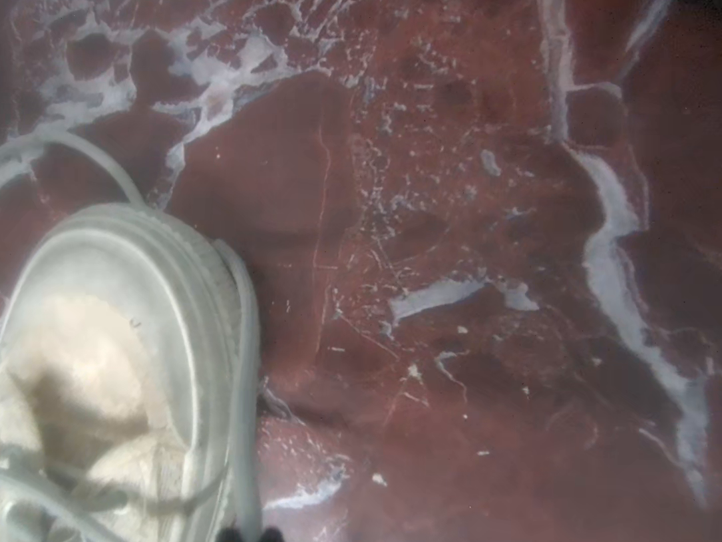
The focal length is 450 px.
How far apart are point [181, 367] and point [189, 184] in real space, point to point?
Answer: 8.4 cm.
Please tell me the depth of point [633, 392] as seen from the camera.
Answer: 17.7 cm.
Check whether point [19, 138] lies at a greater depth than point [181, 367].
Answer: Yes.
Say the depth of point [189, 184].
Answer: 18.3 cm.
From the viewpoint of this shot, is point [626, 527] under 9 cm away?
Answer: No.
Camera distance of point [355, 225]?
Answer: 18.2 cm.
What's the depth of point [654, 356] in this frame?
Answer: 17.8 cm.
